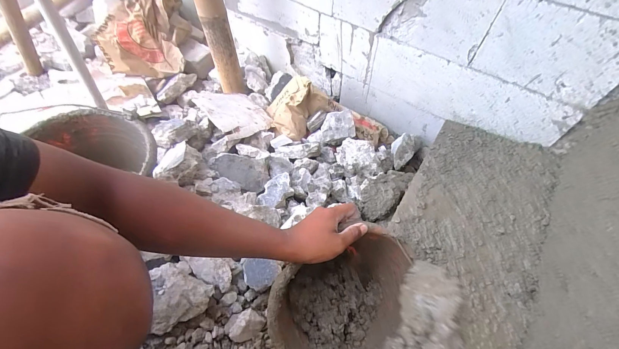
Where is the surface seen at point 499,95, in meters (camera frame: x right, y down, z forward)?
(0.560, -0.233, 0.833)

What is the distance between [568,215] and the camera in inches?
25.38

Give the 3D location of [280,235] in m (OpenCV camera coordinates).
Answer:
(-0.038, 0.082, 0.381)

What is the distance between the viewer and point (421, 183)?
0.769 m

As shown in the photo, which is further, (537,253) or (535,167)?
(535,167)

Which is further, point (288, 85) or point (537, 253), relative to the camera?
point (288, 85)

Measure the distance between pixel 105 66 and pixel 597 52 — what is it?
1.942 metres

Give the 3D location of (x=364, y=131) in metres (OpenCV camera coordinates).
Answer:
(0.209, -0.164, 1.080)

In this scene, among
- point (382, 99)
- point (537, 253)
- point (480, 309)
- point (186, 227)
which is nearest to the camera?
point (186, 227)

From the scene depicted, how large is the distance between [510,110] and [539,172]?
7.78 inches

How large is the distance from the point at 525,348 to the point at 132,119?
899 millimetres

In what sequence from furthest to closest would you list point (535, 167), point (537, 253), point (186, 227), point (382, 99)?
point (382, 99), point (535, 167), point (537, 253), point (186, 227)

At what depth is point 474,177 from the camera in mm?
795

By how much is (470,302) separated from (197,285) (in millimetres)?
560

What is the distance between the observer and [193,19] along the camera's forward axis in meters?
1.416

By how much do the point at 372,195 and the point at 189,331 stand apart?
53.0 centimetres

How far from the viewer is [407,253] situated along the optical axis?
450mm

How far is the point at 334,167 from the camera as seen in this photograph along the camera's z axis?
90.0 centimetres

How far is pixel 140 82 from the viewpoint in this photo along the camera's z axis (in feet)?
3.899

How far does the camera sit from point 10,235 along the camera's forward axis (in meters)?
0.141

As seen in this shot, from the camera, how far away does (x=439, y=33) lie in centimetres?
82.0

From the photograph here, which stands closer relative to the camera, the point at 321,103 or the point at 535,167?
the point at 535,167

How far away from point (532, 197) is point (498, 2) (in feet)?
1.659
